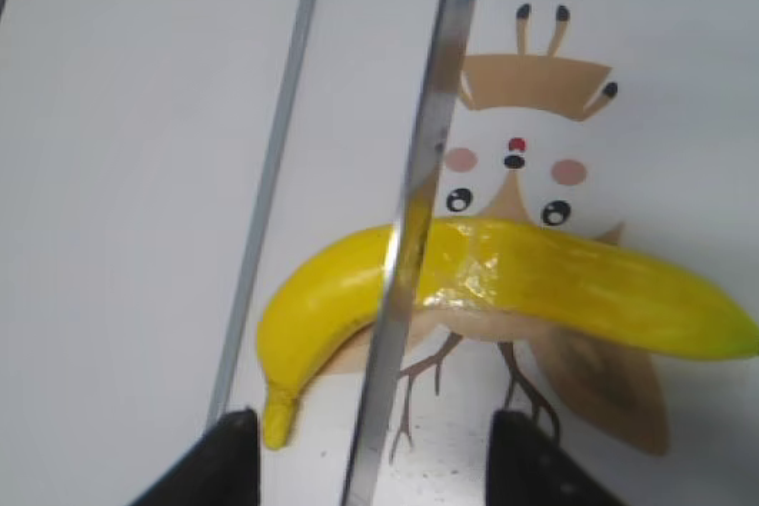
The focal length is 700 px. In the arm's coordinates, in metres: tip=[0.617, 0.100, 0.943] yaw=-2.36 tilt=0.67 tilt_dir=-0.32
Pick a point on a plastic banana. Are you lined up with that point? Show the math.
Plastic banana: at (626, 298)
Going straight down, the gripper lands at: (507, 454)
Gap right in the picture: about 0.046 m
Gap up in the picture: about 0.053 m
Picture right, in the arm's axes = (cos(yaw), sin(yaw)) = (cos(-2.36), sin(-2.36)) = (-0.710, -0.704)
Picture up, in the arm's axes = (-sin(yaw), cos(yaw)) = (0.704, -0.710)
Move = gap right * picture right + gap up * picture up = 0.046 * (-0.710, -0.704) + 0.053 * (0.704, -0.710) = (0.005, -0.070) m
Target = tip + move = (0.617, 0.100) + (0.005, -0.070) = (0.622, 0.030) m
Distance to move = sqrt(0.005^2 + (-0.070)^2) = 0.070 m
Lined up (within 0.02 m)? 0.070 >= 0.02, so no
